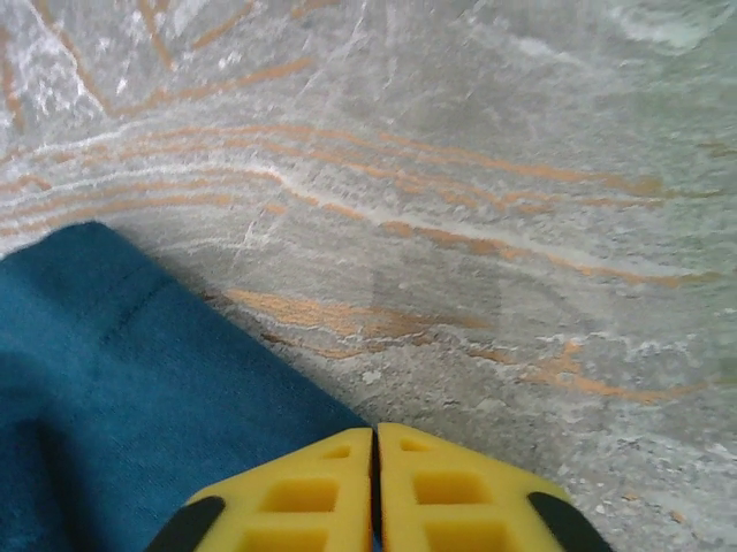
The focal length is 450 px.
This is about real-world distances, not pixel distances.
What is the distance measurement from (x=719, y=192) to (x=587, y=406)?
0.170 feet

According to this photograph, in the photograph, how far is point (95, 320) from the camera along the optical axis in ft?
0.314

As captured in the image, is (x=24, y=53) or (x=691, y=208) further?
(x=24, y=53)

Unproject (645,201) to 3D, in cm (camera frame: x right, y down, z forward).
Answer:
(5.8, -1.6, 9.4)

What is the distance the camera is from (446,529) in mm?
59

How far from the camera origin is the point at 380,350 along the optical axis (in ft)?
0.328

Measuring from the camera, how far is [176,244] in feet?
0.351

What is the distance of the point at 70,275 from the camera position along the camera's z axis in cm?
9.8

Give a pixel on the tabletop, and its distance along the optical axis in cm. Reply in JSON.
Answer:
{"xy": [461, 171], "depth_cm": 9.9}

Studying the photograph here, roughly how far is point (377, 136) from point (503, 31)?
0.118 feet

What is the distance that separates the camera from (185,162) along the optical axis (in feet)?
0.352

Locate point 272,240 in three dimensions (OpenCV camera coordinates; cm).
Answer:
(-2.3, -0.8, 10.4)

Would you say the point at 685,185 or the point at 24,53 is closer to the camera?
the point at 685,185

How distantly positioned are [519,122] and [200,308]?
0.082 meters

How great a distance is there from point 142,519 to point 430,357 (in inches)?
2.98

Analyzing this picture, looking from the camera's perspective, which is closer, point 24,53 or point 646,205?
point 646,205

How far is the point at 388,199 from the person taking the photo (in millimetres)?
101

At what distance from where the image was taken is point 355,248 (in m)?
0.101
